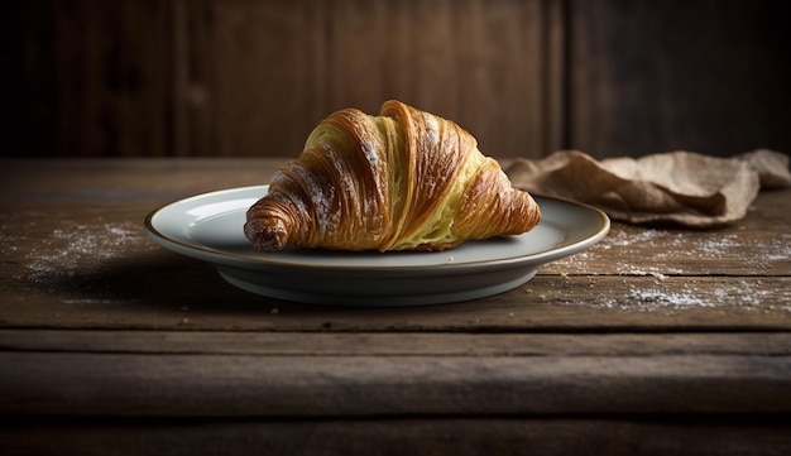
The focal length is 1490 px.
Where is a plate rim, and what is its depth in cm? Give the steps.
Pixel: (387, 268)
Opposite edges: (148, 234), (603, 238)
Size in pixels = sqrt((603 - 148)^2 + (238 - 234)^2) = 455 px
Real size: about 21.9 cm
Distance = focal length * real size / size in pixels = 1490 * 21.9 / 455 = 71.7 cm
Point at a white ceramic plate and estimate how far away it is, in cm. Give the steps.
Pixel: (369, 269)
Opposite edges: (149, 235), (604, 235)
Size in pixels = 604 - 149 = 455 px
Real size: about 22.1 cm
Distance = focal length * real size / size in pixels = 1490 * 22.1 / 455 = 72.4 cm
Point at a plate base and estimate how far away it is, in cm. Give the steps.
Pixel: (374, 298)
Opposite edges: (220, 276), (528, 281)
Size in pixels = sqrt((528 - 220)^2 + (281 - 276)^2) = 308 px
Real size: about 14.8 cm
Distance = focal length * real size / size in pixels = 1490 * 14.8 / 308 = 71.6 cm
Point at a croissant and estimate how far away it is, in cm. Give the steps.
Pixel: (388, 188)
Opposite edges: (249, 209), (527, 193)
Size in pixels = sqrt((527 - 249)^2 + (209 - 193)^2) = 278 px
Real size: about 14.4 cm
Distance = focal length * real size / size in pixels = 1490 * 14.4 / 278 = 77.2 cm
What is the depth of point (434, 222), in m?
0.776
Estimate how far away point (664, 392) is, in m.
0.647
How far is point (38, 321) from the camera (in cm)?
69.8
